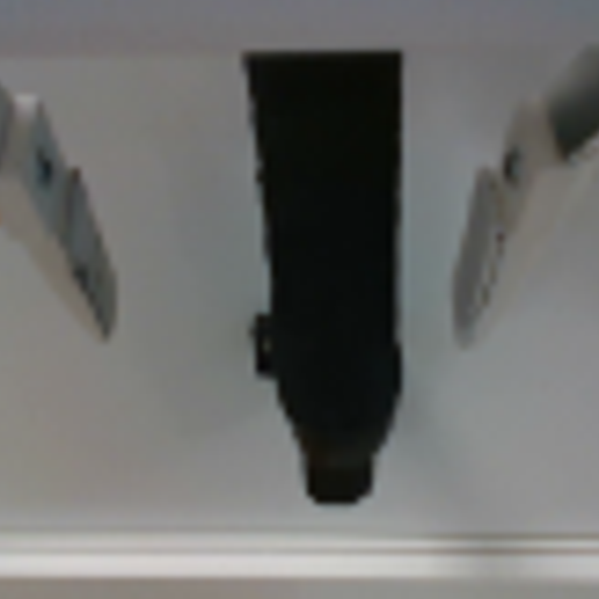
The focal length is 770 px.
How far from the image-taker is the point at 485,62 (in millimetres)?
202

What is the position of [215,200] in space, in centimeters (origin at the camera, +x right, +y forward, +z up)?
(-2.6, 23.8, 3.1)

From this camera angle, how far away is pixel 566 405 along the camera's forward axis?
0.281 meters

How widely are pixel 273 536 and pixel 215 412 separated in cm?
7.2

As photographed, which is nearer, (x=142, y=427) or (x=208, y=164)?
(x=208, y=164)

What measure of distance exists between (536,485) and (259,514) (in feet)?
0.378

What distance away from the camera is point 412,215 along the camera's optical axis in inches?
9.08

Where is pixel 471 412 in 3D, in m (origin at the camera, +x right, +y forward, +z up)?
(0.064, 0.285, -0.042)

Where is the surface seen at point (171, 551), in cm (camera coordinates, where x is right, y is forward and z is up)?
(-5.6, 33.7, -11.0)

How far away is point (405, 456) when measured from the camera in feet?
0.990

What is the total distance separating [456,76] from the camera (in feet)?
0.671

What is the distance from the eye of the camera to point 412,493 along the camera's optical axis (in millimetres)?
314

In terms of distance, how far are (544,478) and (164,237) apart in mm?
176

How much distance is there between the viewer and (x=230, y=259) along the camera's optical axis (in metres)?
0.253

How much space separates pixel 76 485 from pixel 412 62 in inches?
8.85

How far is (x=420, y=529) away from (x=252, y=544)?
7.3 centimetres

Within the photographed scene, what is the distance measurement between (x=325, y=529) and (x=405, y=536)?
3.4 centimetres

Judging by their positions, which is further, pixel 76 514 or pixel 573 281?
pixel 76 514

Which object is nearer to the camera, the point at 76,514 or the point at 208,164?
the point at 208,164

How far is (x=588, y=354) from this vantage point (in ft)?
0.878

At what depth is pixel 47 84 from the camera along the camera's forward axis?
0.221 metres
